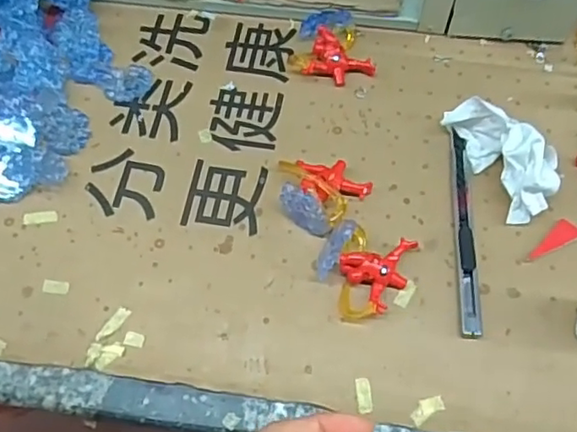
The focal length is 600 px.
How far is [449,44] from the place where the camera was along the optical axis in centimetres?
44.5

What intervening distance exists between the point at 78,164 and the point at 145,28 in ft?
0.415

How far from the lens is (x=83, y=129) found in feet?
1.365

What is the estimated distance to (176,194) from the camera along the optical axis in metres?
0.395

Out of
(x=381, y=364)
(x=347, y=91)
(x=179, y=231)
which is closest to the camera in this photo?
(x=381, y=364)

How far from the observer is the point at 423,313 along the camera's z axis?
354 millimetres

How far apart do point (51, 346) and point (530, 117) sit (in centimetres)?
34.4

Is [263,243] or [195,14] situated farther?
[195,14]

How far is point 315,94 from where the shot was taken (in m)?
0.427

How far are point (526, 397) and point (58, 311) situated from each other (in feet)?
0.898

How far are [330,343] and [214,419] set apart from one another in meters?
0.078

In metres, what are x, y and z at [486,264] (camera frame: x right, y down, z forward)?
(0.120, 0.030, 0.368)

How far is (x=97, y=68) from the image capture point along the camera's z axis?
17.17 inches

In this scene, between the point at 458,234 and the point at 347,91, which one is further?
the point at 347,91

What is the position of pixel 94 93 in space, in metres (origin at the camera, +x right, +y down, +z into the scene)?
(-0.138, -0.087, 0.428)

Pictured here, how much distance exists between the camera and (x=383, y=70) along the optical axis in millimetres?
436

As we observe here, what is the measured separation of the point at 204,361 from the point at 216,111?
0.175 metres

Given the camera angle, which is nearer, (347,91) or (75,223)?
(75,223)

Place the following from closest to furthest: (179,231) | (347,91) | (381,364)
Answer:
(381,364) < (179,231) < (347,91)

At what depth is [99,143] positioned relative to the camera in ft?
1.351

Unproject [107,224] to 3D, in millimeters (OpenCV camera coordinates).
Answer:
(-115, 5, 385)

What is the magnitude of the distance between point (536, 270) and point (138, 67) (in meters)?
0.304

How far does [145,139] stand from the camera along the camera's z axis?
41.4 cm
